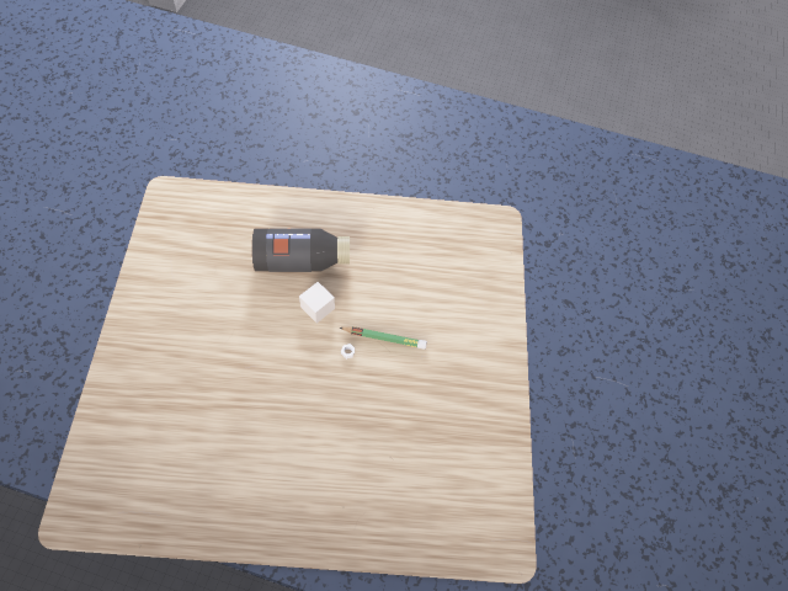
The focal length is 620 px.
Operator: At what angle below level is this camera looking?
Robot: Around 62 degrees
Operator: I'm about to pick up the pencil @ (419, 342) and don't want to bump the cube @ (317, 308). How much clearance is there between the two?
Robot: Around 0.022m
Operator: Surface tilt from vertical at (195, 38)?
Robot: Around 90 degrees
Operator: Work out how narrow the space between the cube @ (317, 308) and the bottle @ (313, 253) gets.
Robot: Around 0.017m
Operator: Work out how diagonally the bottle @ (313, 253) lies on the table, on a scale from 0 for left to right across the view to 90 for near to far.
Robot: Around 2 degrees
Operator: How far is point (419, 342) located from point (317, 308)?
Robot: Around 0.113m
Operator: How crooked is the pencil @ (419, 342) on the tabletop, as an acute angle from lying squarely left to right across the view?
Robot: Around 11 degrees
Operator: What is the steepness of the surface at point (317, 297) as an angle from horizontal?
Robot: Around 0 degrees
